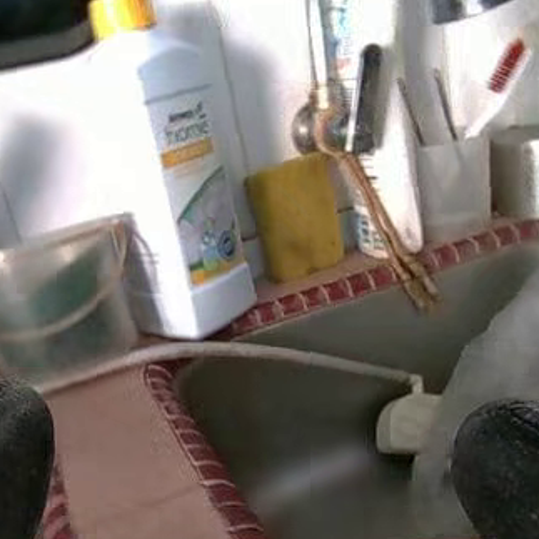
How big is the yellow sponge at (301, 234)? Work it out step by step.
Actual size ≈ 9.2 cm
Opposite edges: (284, 163), (311, 273)
Size in the image = √((311 − 284)² + (273 − 163)²) = 113 px
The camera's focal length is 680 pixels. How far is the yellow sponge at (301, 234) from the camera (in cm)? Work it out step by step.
Distance = focal length × actual size ÷ size in the image = 680 × 9.2 ÷ 113 = 55.4 cm
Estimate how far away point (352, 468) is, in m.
0.56
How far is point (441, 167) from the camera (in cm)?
54.0
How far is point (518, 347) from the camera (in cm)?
49.7
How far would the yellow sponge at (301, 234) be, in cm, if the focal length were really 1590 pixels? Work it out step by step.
Distance = focal length × actual size ÷ size in the image = 1590 × 9.2 ÷ 113 = 129.5 cm
